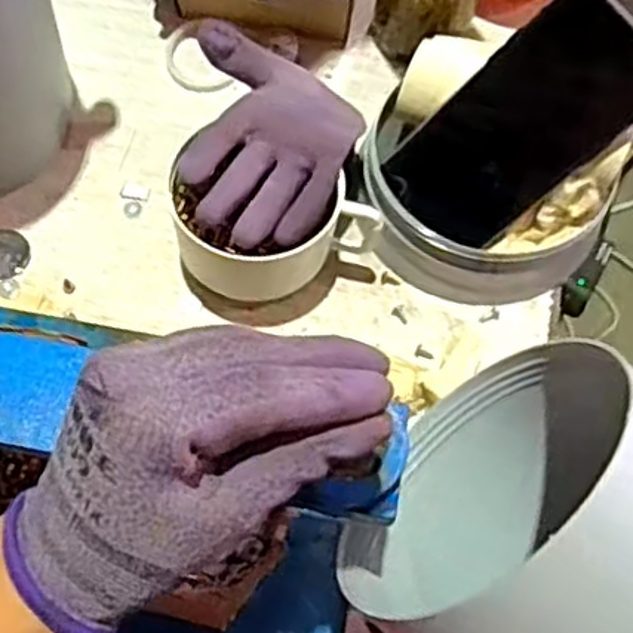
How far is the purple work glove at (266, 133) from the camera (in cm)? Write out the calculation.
Edges: (241, 30), (241, 254)
Physical span ≈ 13.9 cm
Span in the image = 254 − 30 = 224 px
Focal length ≈ 860 px
Distance = focal length × physical span ÷ span in the image = 860 × 13.9 ÷ 224 = 53.4 cm
